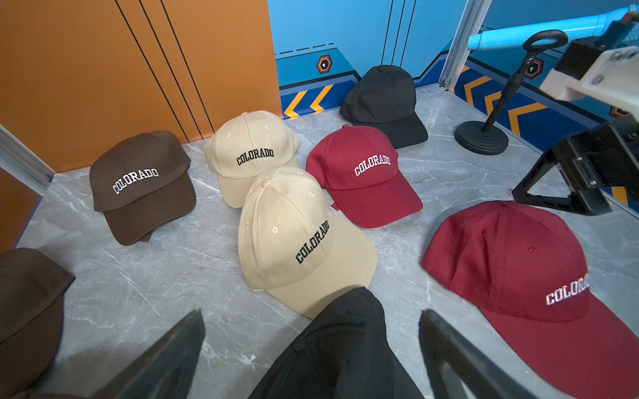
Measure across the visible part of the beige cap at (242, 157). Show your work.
Real size ≈ 18.6 cm
Edge pixels: (218, 176), (286, 125)
Apparent size = √((286 - 218)² + (176 - 125)²) = 85 px
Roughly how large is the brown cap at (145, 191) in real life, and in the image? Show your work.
Real size ≈ 17.3 cm
Edge pixels: (119, 143), (163, 223)
Apparent size = √((163 - 119)² + (223 - 143)²) = 91 px
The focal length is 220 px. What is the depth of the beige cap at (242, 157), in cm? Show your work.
Depth = focal length · real size / apparent size = 220 · 18.6 / 85 = 48.1 cm
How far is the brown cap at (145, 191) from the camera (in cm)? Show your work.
Depth = focal length · real size / apparent size = 220 · 17.3 / 91 = 41.8 cm
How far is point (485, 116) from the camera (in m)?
0.636
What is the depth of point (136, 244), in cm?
41.1
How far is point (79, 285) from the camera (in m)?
0.368
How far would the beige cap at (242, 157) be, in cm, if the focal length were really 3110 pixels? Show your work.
Depth = focal length · real size / apparent size = 3110 · 18.6 / 85 = 680.5 cm
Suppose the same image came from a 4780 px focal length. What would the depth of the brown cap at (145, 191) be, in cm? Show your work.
Depth = focal length · real size / apparent size = 4780 · 17.3 / 91 = 908.7 cm
